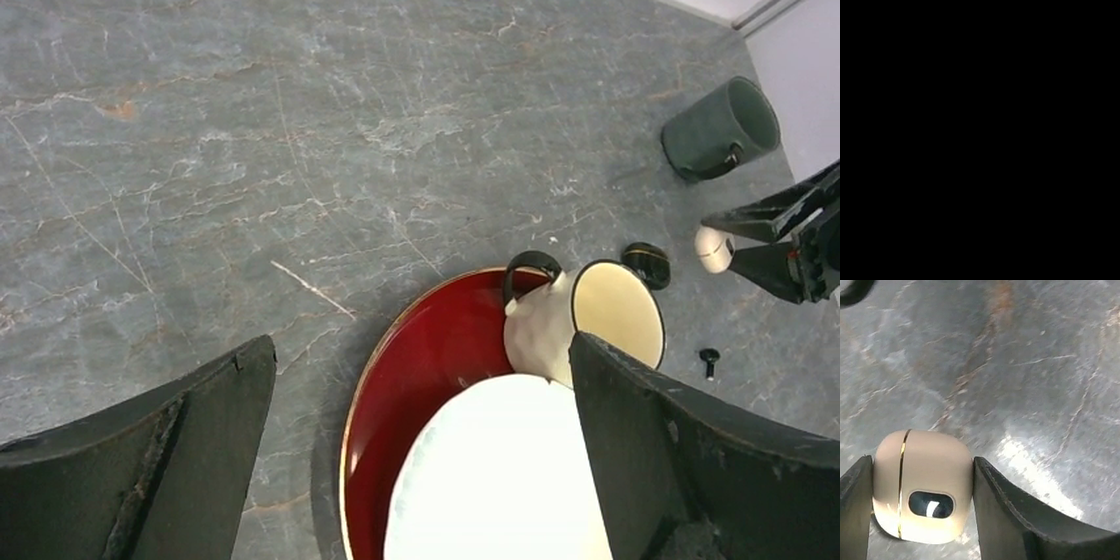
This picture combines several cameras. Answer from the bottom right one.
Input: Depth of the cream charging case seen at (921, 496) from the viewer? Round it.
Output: 13 centimetres.
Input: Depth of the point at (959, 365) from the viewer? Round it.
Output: 18 centimetres.
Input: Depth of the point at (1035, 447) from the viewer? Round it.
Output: 18 centimetres.
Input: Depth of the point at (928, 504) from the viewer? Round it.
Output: 13 centimetres.
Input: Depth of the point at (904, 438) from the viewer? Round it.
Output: 13 centimetres.
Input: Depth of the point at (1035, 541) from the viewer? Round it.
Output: 6 centimetres.
